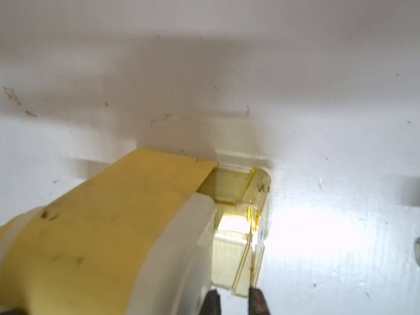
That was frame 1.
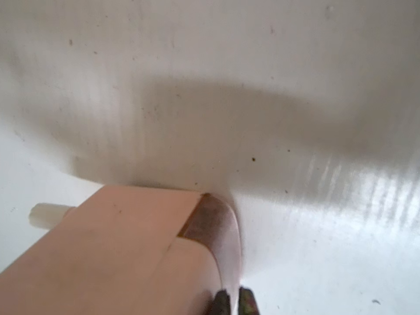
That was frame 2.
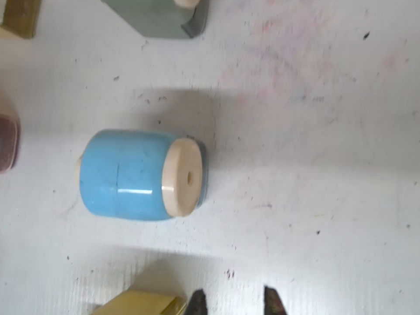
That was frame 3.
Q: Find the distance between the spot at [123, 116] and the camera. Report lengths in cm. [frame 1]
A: 16 cm.
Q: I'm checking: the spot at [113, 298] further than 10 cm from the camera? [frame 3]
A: Yep.
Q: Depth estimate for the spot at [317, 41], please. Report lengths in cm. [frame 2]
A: 8 cm.
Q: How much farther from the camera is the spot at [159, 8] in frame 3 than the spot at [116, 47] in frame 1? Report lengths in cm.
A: 6 cm.
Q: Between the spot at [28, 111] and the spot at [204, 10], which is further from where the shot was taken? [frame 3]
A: The spot at [28, 111].
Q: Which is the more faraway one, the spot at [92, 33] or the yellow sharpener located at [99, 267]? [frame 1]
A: The spot at [92, 33].
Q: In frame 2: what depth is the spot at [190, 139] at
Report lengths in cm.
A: 12 cm.
